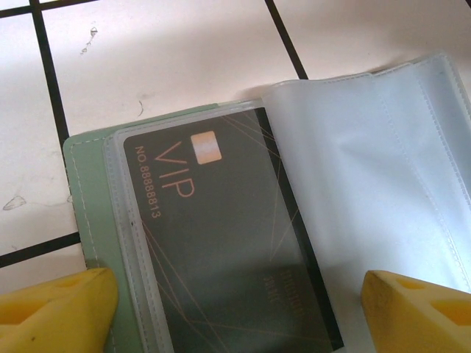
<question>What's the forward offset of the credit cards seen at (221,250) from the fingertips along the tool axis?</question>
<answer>around 8 millimetres</answer>
